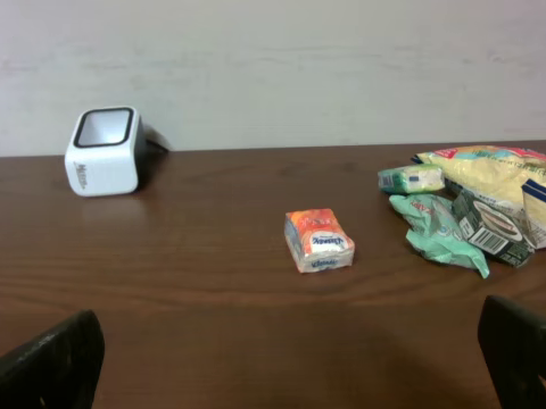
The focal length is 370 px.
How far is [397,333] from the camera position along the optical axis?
0.291 meters

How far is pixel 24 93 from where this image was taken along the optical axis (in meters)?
0.569

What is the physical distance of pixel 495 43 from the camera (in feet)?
1.774

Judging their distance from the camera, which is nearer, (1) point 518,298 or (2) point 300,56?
(1) point 518,298

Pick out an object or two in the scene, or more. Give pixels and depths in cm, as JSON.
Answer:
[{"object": "snack bags", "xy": [502, 199], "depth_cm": 38.6}, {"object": "orange packet", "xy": [319, 241], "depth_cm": 35.3}]

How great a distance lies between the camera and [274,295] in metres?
0.334

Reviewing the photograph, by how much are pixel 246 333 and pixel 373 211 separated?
0.226 metres

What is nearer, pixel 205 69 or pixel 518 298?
pixel 518 298

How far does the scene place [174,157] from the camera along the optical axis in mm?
611

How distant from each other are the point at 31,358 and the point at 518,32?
68.1cm

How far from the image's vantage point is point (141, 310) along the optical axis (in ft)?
1.072

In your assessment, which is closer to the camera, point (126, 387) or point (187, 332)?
point (126, 387)

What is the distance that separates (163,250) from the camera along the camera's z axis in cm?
39.9

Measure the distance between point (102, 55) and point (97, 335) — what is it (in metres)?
0.549

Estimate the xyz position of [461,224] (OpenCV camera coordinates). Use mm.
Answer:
(191, 20, 368)

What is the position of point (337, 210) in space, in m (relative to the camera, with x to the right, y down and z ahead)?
(0.079, 0.008, 0.452)

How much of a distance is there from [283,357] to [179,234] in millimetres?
201

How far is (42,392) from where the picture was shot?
2.85 inches
